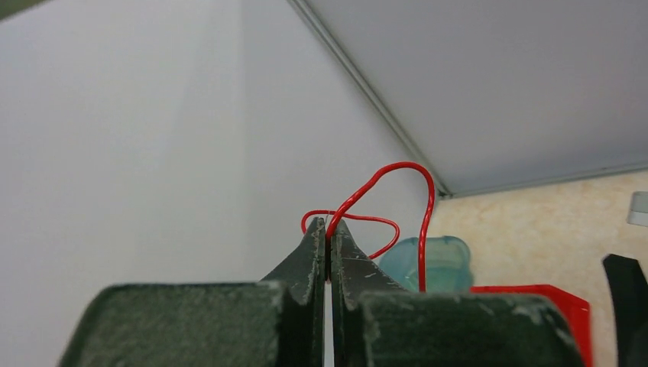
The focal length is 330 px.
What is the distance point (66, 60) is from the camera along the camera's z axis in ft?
1.775

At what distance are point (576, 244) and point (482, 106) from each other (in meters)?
0.375

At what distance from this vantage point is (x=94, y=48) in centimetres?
56.9

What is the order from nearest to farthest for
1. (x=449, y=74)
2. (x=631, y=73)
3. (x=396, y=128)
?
(x=631, y=73), (x=449, y=74), (x=396, y=128)

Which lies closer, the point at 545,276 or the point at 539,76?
the point at 545,276

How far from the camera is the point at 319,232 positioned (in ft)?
0.393

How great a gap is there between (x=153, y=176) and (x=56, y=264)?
0.194m

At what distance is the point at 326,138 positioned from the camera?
0.851 metres

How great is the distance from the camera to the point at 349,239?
11.3cm

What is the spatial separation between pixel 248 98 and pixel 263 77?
7.0 centimetres

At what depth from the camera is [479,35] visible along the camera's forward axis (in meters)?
0.711

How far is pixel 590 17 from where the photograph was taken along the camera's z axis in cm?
59.4

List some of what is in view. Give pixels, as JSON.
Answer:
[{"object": "cable", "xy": [397, 167]}]

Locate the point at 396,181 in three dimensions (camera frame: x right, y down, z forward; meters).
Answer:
(0.202, -0.006, 0.988)

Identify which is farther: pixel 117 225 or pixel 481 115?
pixel 481 115

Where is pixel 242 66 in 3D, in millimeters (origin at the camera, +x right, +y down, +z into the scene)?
(-195, -264, 741)

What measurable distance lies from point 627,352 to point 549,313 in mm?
324

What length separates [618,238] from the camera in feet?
1.984
